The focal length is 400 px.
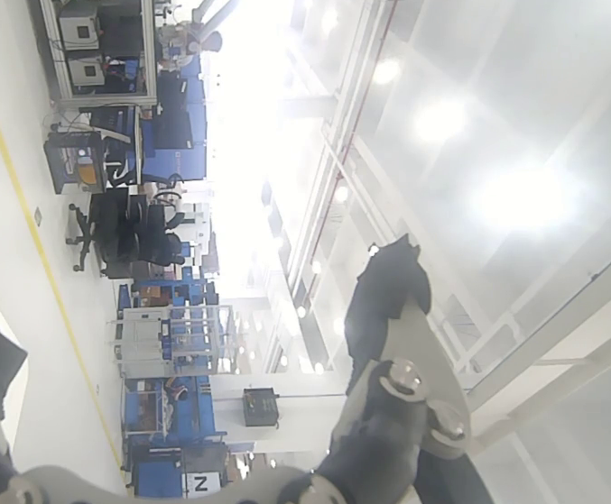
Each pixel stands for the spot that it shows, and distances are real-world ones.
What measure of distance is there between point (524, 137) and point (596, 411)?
8.854 feet

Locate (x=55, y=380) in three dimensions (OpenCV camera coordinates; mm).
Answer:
(-2021, 1080, 2881)

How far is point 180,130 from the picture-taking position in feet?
11.75

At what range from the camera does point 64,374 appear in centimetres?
309.3

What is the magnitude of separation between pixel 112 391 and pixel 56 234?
2.92 metres

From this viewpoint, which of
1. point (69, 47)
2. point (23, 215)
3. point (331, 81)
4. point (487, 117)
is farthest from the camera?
point (331, 81)

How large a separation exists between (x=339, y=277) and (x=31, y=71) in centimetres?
559.9

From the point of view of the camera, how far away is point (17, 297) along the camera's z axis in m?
2.20

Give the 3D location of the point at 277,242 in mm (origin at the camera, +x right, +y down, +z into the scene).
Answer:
(-569, -162, 7312)

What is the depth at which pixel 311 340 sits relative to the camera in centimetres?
757.6

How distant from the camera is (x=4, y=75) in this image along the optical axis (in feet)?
6.59

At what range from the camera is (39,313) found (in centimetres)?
253.9

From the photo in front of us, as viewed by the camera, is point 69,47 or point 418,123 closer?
point 69,47

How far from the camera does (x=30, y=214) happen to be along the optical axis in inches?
94.23

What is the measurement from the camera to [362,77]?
19.489 feet

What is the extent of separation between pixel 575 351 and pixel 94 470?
492.8 cm

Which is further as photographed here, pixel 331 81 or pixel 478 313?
pixel 331 81

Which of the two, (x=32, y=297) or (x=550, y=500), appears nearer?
(x=32, y=297)

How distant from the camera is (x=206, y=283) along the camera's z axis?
632.2 centimetres

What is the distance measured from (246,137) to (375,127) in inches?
71.51

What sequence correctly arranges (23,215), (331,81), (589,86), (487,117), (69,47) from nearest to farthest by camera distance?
1. (23,215)
2. (69,47)
3. (589,86)
4. (487,117)
5. (331,81)

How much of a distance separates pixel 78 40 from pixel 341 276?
536.8cm

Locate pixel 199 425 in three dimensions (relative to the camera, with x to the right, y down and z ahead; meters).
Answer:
(-1.643, 2.643, 6.020)
